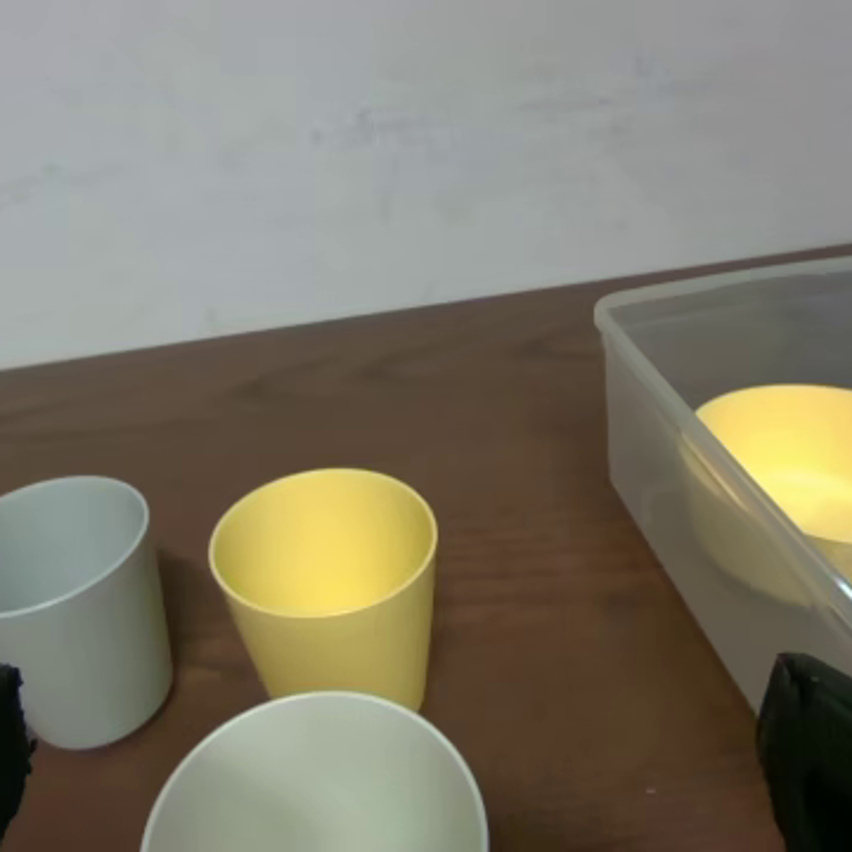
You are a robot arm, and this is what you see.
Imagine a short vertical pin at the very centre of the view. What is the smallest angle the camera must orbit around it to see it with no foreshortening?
33 deg

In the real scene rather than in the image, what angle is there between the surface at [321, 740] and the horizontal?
81 deg

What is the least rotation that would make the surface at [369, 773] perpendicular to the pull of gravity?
82 deg

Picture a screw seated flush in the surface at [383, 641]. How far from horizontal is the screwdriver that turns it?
8 deg

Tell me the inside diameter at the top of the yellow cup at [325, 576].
2.7 inches

